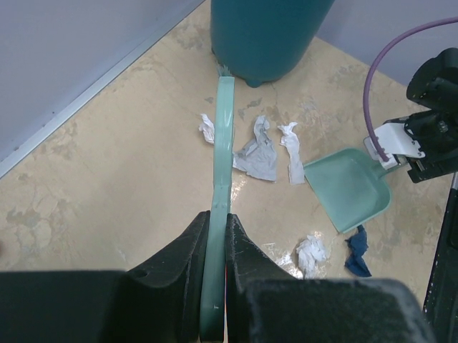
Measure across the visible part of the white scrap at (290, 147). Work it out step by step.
Real size ~ 11.7 cm
Opposite edges: (287, 125), (295, 184)
Size in the image = sqrt((295 - 287)**2 + (184 - 125)**2) = 60 px
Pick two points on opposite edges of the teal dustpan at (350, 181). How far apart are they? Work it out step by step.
Real size ~ 14.1 cm
Opposite edges: (334, 152), (371, 217)
Size in the image = sqrt((371 - 334)**2 + (217 - 152)**2) = 75 px
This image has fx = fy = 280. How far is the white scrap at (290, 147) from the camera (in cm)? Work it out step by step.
Distance from the camera = focal length * real size / size in the image = 280 * 11.7 / 60 = 54.6 cm
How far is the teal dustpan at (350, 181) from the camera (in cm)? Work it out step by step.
Distance from the camera = focal length * real size / size in the image = 280 * 14.1 / 75 = 52.6 cm
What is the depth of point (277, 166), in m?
0.534
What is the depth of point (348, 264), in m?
0.472
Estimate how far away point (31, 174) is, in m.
0.454
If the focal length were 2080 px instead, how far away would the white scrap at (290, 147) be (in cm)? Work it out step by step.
Distance from the camera = focal length * real size / size in the image = 2080 * 11.7 / 60 = 405.6 cm
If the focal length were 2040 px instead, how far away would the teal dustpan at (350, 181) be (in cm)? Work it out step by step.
Distance from the camera = focal length * real size / size in the image = 2040 * 14.1 / 75 = 383.5 cm
